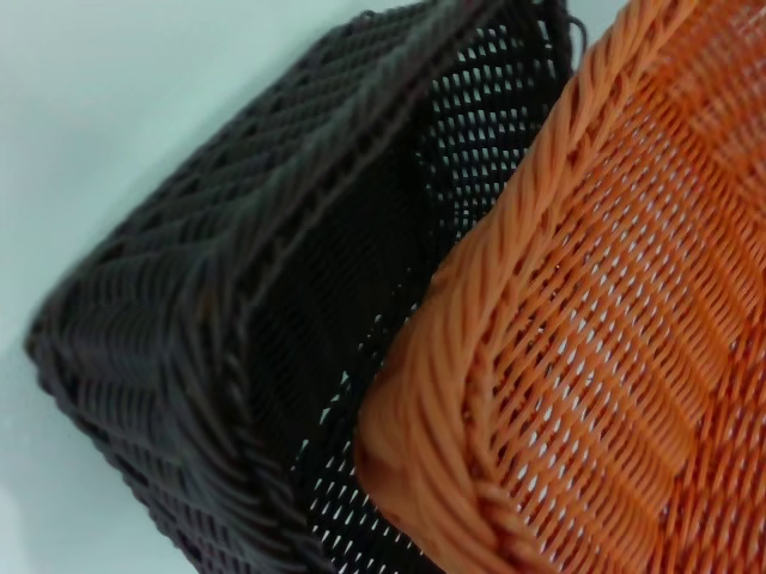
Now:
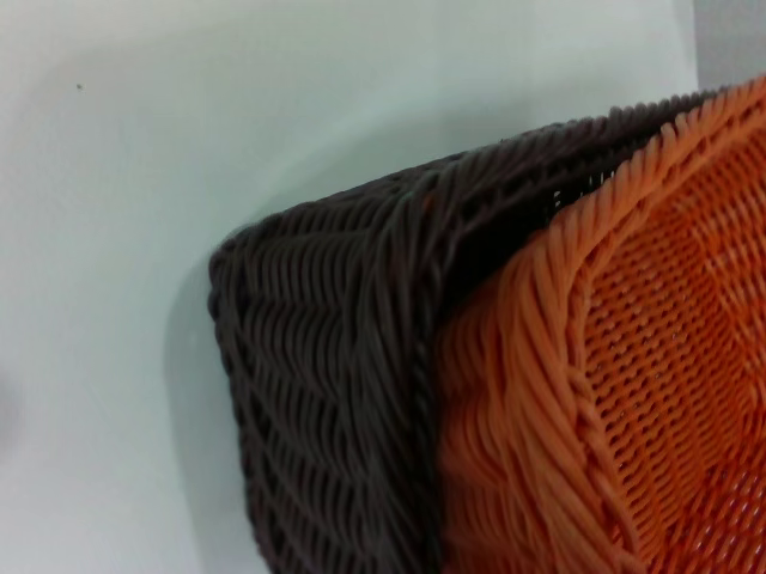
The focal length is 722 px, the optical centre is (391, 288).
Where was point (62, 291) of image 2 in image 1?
out of view
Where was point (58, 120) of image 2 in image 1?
out of view
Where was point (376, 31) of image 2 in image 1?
out of view
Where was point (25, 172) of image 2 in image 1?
out of view
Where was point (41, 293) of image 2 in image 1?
out of view
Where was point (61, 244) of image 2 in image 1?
out of view
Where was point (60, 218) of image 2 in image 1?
out of view
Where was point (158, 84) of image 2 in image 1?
out of view
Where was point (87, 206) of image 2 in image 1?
out of view
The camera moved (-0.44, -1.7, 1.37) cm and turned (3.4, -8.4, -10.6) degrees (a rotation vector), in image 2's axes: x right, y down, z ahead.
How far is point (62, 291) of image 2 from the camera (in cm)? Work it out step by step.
Same point in image 1: out of view, so can't triangulate
Estimated depth ≈ 19.5 cm
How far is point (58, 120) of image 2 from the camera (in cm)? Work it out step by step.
Same point in image 1: out of view, so can't triangulate
Estimated depth ≈ 18.7 cm
